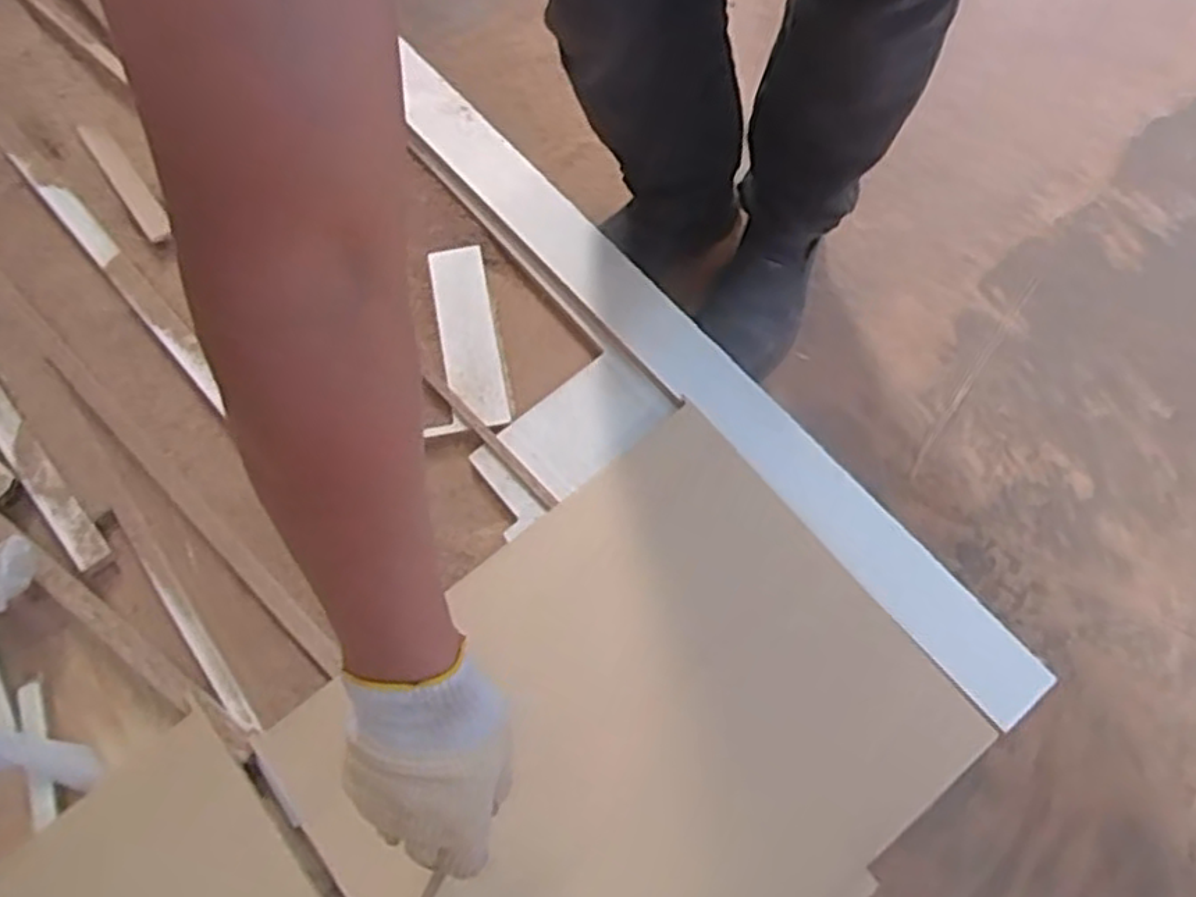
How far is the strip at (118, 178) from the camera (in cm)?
88.4
